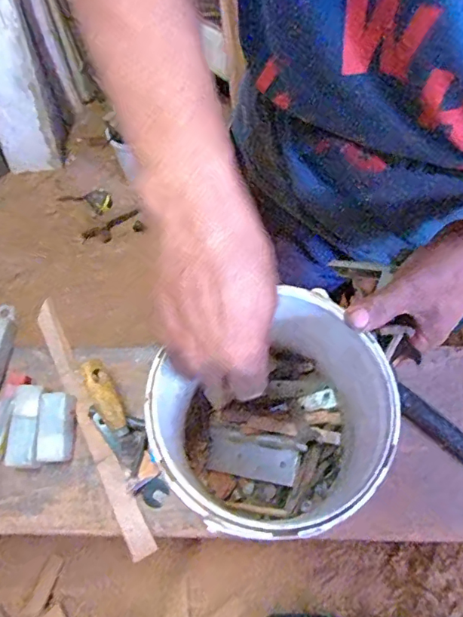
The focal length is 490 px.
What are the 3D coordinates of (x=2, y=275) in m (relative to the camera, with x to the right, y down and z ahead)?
(-0.678, -0.097, 1.456)

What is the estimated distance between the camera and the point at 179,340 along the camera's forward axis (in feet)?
0.957

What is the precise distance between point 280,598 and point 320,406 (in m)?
0.284

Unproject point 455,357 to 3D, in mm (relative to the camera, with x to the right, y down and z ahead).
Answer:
(255, 56, 558)

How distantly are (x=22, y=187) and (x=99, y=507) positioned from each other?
4.407ft

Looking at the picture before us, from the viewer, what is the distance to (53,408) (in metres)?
0.515

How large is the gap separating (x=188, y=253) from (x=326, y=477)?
0.287 m

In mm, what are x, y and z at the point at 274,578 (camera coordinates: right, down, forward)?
(54, 339, 617)

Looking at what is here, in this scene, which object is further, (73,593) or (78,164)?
(78,164)

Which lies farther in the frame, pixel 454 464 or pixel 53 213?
pixel 53 213

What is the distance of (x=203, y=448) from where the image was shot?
20.18 inches

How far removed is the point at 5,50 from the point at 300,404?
4.391 ft

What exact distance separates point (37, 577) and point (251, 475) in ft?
1.415

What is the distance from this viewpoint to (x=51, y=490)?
1.693ft

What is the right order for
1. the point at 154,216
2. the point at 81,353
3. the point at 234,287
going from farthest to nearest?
the point at 154,216 → the point at 81,353 → the point at 234,287

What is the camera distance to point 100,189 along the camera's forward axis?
1.560 meters

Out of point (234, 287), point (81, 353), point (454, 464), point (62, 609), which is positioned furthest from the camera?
point (62, 609)

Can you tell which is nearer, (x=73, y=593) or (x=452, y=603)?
(x=452, y=603)

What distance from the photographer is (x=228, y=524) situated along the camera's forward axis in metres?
0.328

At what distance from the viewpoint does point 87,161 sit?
163.2 cm

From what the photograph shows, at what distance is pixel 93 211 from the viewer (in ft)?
5.010

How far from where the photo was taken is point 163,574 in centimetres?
65.8

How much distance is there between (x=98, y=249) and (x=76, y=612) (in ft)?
3.303
